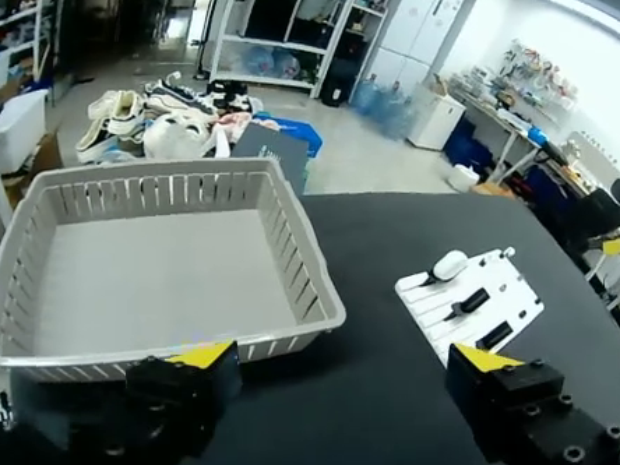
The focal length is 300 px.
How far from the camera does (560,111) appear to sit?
2112mm

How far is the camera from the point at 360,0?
243.8 centimetres

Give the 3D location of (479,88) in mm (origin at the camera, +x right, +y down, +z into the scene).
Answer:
(1902, -1696, 2697)

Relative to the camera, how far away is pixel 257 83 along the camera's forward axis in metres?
3.056

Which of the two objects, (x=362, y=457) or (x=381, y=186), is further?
(x=381, y=186)

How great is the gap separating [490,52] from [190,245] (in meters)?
4.250

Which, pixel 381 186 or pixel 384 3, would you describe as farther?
pixel 384 3

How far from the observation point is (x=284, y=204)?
0.344 m

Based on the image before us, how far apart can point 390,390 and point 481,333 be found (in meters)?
0.172

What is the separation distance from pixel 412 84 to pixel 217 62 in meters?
2.284

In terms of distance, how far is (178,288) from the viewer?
11.96 inches

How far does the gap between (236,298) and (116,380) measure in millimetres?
163

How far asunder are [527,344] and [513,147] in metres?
3.163

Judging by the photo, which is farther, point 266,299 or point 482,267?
point 482,267

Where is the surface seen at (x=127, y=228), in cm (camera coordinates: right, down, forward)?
(-24.3, -0.6, 33.7)

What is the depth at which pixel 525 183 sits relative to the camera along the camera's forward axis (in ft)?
7.455

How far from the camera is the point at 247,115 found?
1080 mm

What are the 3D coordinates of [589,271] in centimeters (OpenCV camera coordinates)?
(273.0, 38.4, 189.9)

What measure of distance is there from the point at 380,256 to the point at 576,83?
347.4 centimetres

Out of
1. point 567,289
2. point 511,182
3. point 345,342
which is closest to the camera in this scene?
point 345,342

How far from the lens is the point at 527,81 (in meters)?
2.426

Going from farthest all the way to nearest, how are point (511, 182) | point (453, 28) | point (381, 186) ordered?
point (453, 28) > point (511, 182) > point (381, 186)

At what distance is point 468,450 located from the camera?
22.5 centimetres
